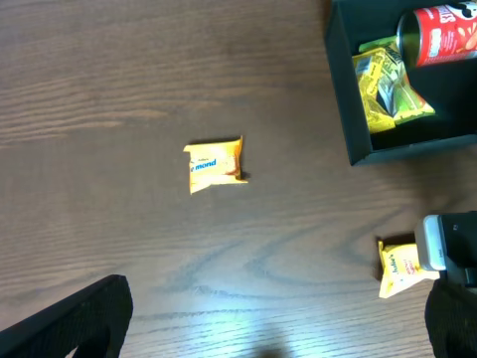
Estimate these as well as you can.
The can lies ahead of the gripper tips, along the gripper axis, by 33.2 centimetres.
Distance from the fingertips to the yellow snack packet at column 216, row 169: 30.8 centimetres.
For the fingers to line up with the can, the hand should shift 20.0 centimetres right.
Along the gripper's pointing direction, the green packet at column 386, row 89 lies ahead of the fingertips by 34.0 centimetres.
The left-right offset of the green packet at column 386, row 89 with respect to the end effector is 13.6 centimetres right.
To line up on the can, the camera view shows the gripper should go up.
